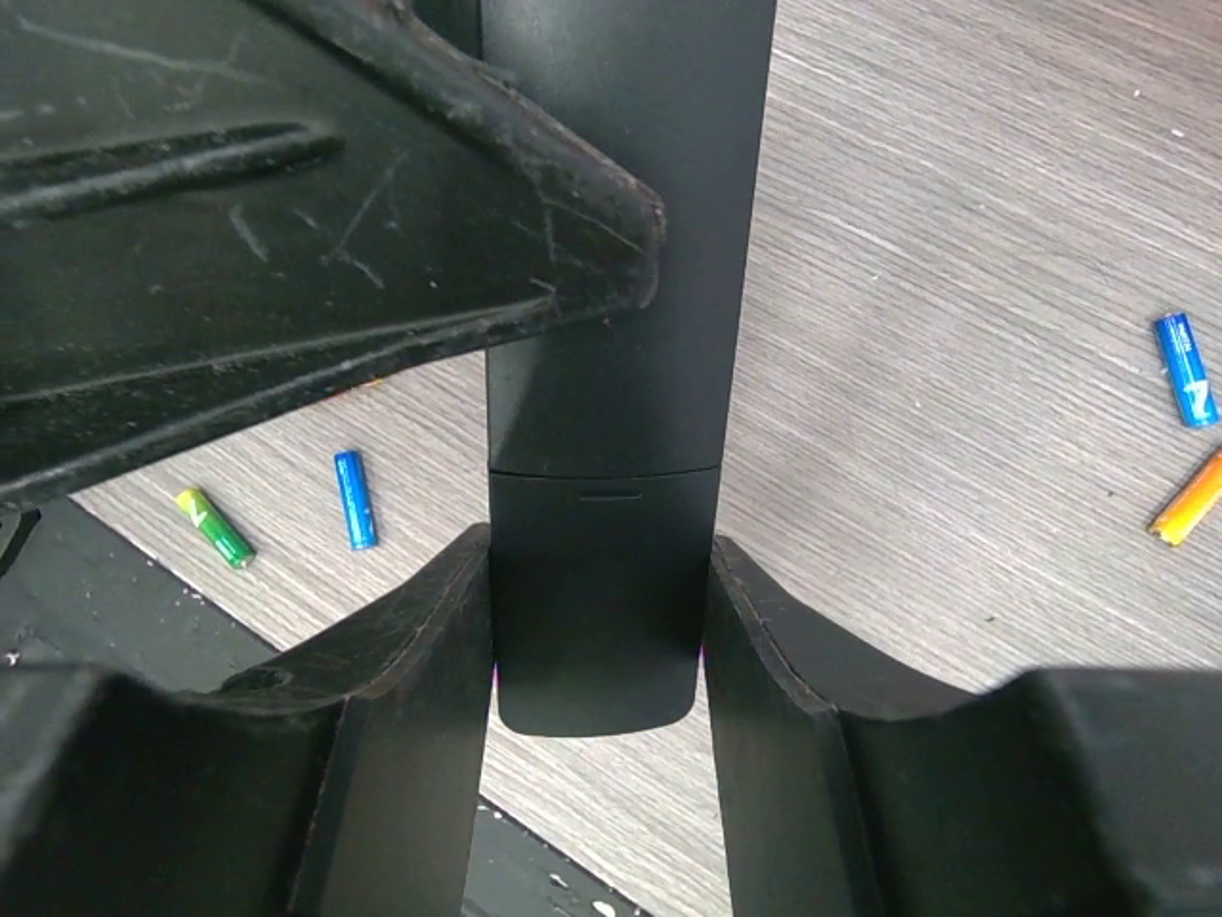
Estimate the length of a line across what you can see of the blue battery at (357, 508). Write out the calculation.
Real span ≈ 4.3 cm
Endpoints: (346, 451), (365, 548)
Span in pixels = sqrt((365 - 346)^2 + (548 - 451)^2) = 99 px
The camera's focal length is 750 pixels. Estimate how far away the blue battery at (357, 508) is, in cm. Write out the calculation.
Distance from the camera = focal length * real span / span in pixels = 750 * 4.3 / 99 = 32.6 cm
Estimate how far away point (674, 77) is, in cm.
9.3
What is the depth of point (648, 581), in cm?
12.8
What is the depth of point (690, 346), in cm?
11.1
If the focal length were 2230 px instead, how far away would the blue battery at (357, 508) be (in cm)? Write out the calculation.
Distance from the camera = focal length * real span / span in pixels = 2230 * 4.3 / 99 = 96.9 cm
